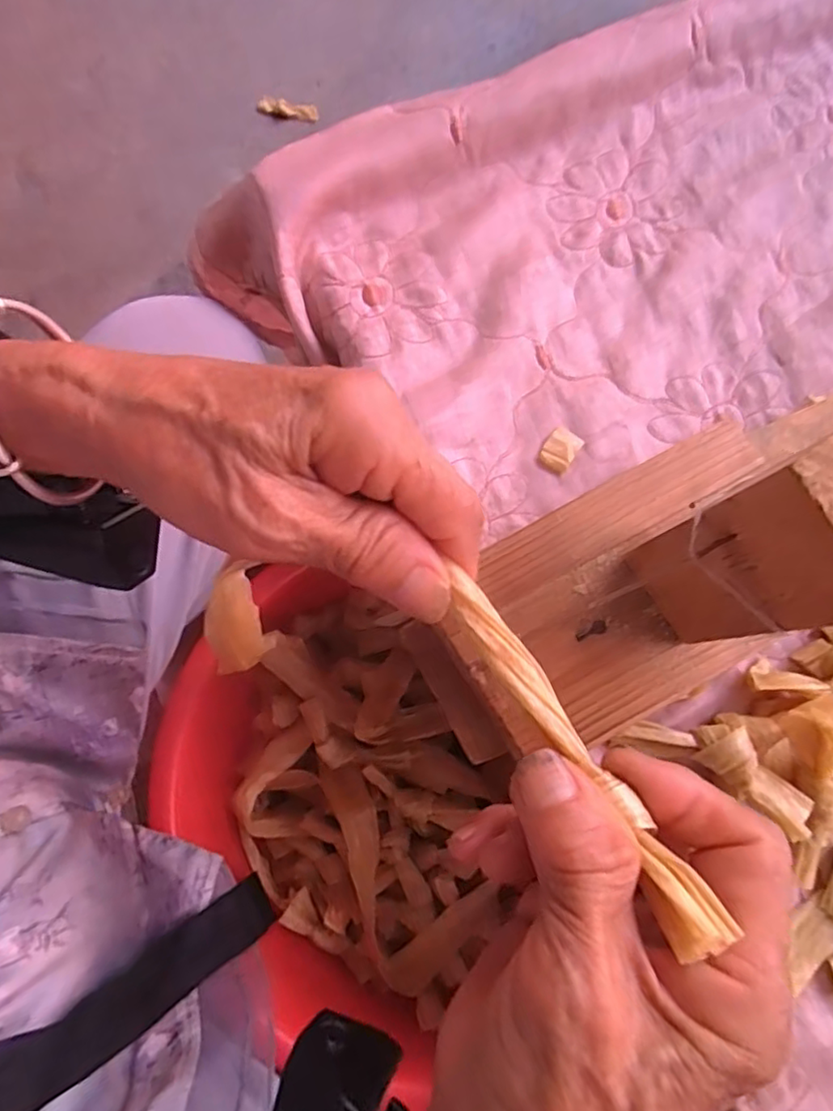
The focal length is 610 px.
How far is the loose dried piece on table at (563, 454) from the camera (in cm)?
29.7
